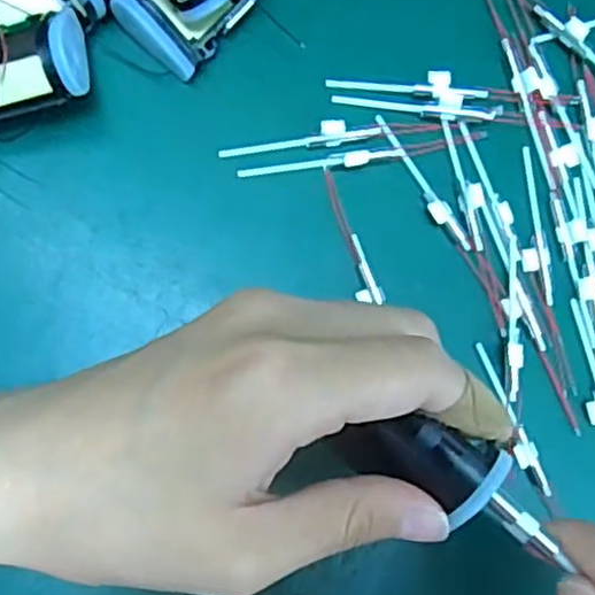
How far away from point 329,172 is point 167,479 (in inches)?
5.90

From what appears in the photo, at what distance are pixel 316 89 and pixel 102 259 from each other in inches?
3.97

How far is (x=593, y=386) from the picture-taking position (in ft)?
0.93

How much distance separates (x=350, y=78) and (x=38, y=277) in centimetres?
13.6

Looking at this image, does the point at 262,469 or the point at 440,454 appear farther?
the point at 440,454

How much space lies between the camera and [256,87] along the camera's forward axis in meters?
0.29

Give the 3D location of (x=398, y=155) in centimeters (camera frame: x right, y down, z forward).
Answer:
(3.7, -5.3, 28.8)

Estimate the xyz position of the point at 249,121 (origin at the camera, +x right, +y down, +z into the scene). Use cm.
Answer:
(-1.7, -6.5, 28.6)

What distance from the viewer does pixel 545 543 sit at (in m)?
0.19

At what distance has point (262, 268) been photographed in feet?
0.92

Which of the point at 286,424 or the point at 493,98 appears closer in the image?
the point at 286,424

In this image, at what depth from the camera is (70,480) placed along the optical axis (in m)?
0.17

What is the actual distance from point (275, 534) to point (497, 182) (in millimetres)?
171

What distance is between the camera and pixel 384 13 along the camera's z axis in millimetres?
299

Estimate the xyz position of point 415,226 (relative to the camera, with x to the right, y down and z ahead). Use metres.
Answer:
(0.044, -0.026, 0.284)

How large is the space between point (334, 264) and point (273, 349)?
0.12 m

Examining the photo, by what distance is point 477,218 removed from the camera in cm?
28.5

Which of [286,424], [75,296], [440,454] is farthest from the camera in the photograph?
[75,296]

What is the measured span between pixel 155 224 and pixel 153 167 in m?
0.02

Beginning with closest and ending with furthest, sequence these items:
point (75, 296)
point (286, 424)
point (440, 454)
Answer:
point (286, 424), point (440, 454), point (75, 296)

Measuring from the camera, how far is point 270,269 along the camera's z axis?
0.28 metres

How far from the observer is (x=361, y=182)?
0.28 m
